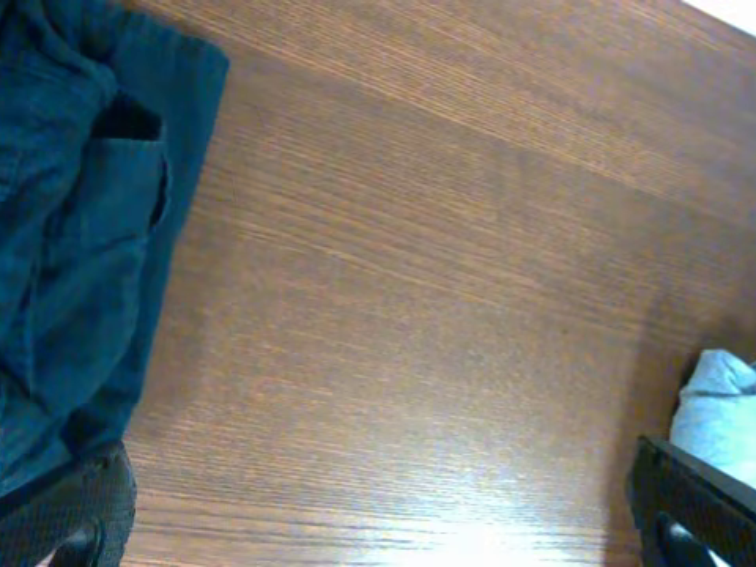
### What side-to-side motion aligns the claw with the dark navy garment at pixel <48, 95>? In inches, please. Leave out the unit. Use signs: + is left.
4.7

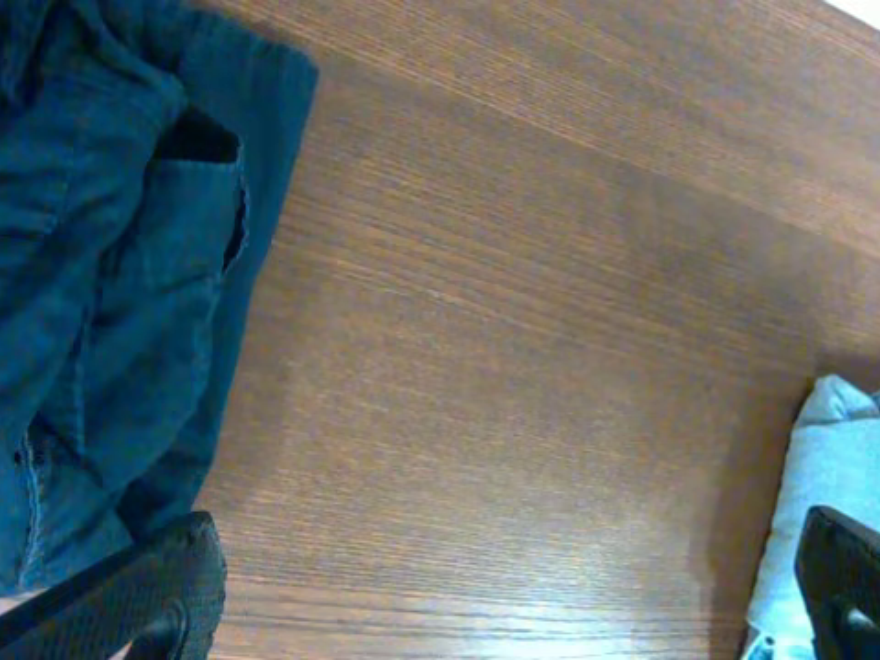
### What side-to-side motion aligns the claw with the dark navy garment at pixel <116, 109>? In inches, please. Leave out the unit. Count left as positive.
4.8

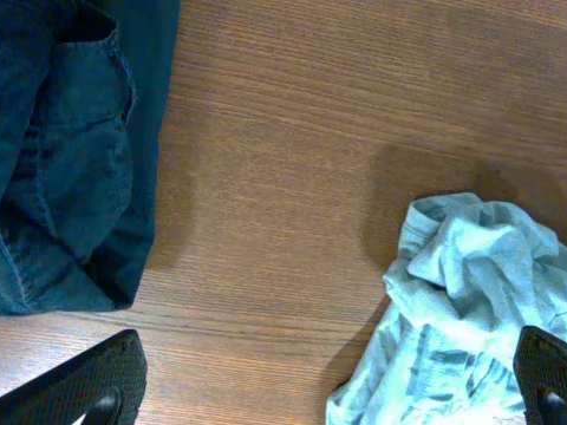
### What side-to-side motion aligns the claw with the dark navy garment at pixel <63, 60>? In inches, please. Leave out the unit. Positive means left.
5.3

